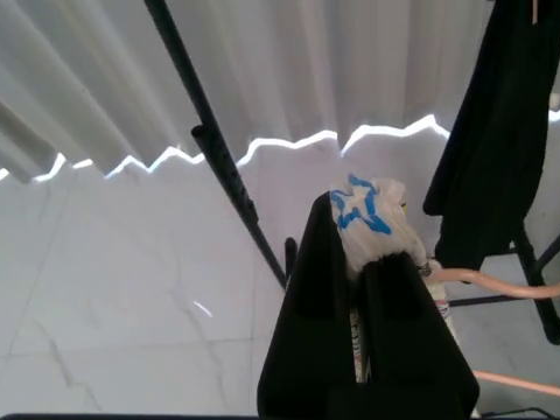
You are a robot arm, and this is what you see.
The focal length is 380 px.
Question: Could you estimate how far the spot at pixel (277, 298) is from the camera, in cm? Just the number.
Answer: 119.3

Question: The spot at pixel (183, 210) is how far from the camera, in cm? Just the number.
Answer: 143.3

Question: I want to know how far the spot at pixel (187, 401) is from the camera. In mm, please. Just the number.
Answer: 1087

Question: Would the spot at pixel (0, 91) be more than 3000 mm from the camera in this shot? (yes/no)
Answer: No

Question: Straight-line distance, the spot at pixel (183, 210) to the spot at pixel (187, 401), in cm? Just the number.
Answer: 64.6

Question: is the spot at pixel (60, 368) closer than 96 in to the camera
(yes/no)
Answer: Yes

